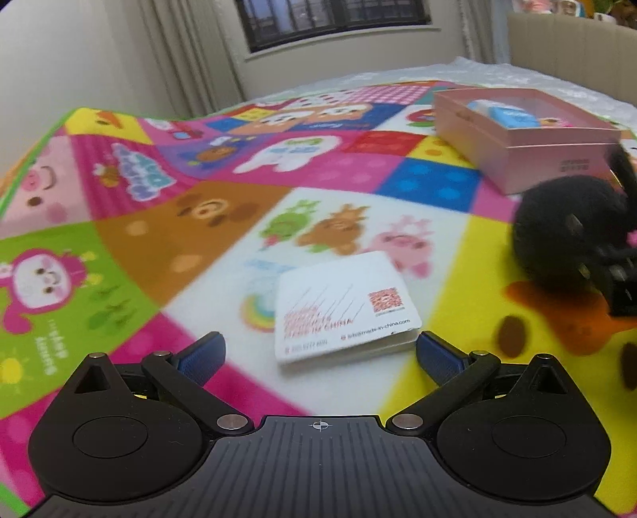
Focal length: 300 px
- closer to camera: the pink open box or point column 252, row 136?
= pink open box
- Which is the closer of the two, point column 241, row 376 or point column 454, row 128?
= point column 241, row 376
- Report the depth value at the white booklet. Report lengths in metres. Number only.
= 0.170
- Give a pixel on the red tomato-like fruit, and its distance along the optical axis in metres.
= Can't see any red tomato-like fruit.
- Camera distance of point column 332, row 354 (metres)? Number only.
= 0.161
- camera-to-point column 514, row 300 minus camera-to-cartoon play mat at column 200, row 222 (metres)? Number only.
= -0.173
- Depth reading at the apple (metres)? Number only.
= Not in the image.
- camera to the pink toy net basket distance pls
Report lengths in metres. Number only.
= Pink toy net basket not visible.
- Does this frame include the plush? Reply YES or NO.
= YES.
